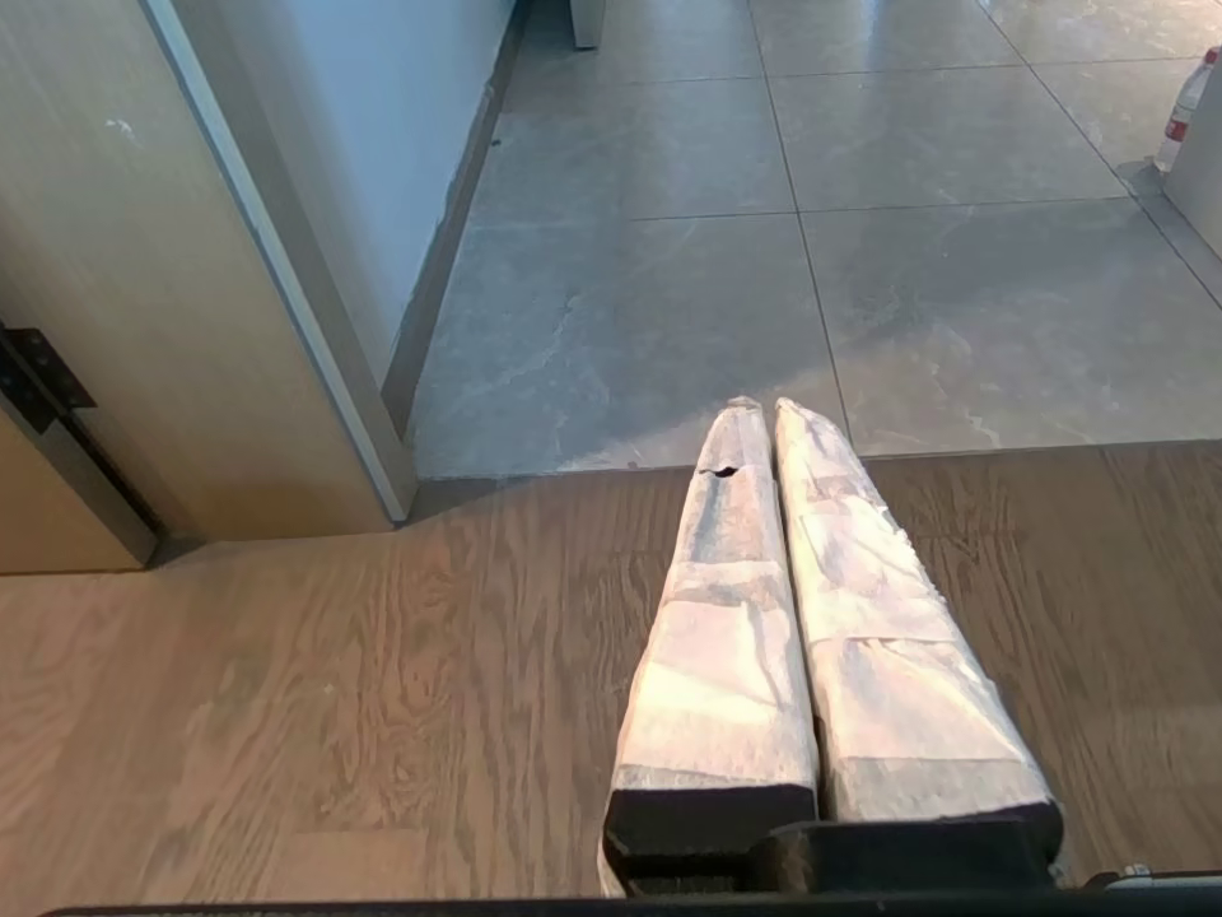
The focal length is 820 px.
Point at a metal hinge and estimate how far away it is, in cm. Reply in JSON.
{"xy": [18, 358], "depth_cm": 77.9}
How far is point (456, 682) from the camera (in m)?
0.846
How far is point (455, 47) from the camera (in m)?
1.500
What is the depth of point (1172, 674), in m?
0.829
